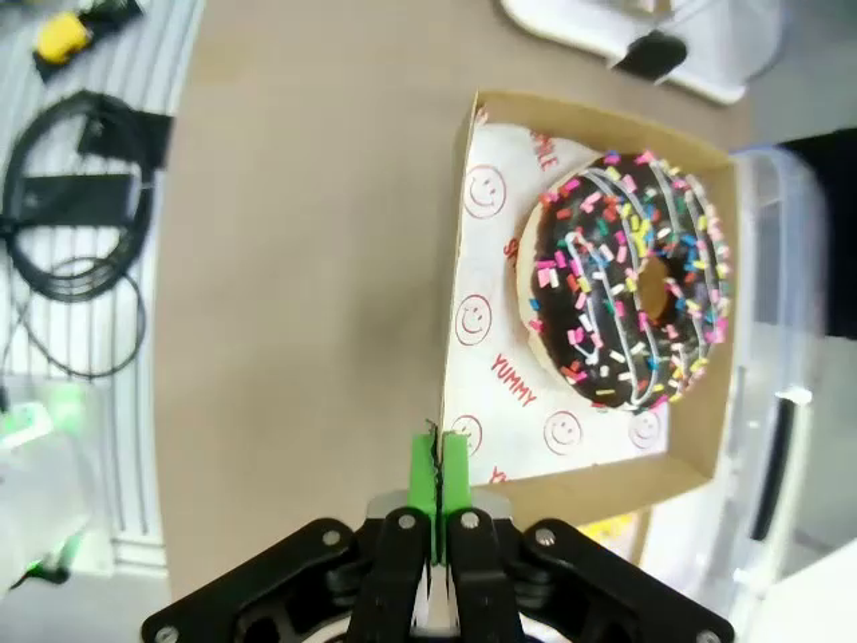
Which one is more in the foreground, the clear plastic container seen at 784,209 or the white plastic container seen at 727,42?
the clear plastic container

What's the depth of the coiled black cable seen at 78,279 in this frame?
about 427 millimeters

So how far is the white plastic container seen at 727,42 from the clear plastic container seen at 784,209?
about 314 millimeters

